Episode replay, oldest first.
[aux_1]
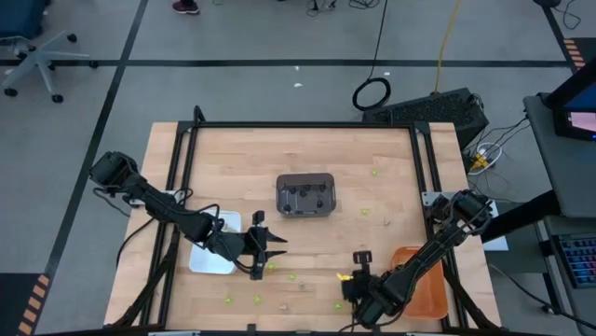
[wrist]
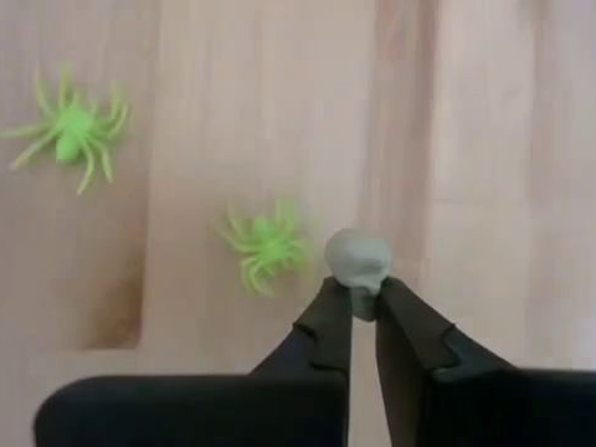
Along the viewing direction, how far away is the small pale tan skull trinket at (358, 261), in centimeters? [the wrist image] 10.2
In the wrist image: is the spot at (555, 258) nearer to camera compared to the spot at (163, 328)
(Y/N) N
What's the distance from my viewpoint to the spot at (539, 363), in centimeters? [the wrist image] 15.2
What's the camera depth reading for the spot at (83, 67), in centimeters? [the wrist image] 12.2
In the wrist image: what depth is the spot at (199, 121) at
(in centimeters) 12.8
